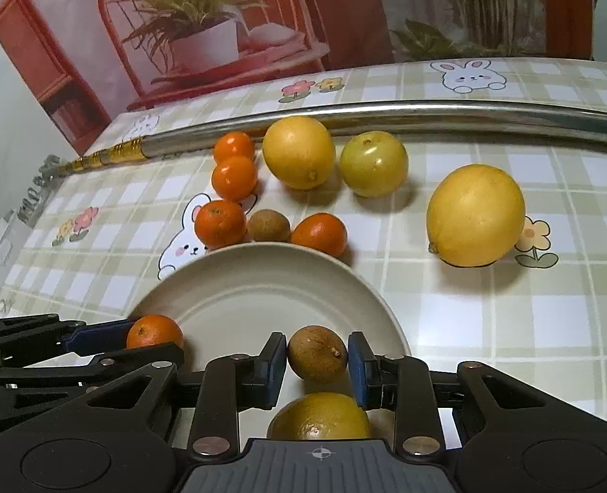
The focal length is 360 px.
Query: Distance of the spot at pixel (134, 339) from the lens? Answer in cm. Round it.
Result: I'd say 20 centimetres.
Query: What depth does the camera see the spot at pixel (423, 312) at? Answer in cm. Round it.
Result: Approximately 20 centimetres.
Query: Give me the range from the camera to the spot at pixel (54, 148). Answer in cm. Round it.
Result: 87 centimetres.
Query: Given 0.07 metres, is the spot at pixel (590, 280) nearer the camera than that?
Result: No
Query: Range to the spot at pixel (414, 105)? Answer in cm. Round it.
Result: 28 centimetres or so.
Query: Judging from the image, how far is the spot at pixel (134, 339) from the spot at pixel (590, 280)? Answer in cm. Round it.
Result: It's about 29 centimetres.
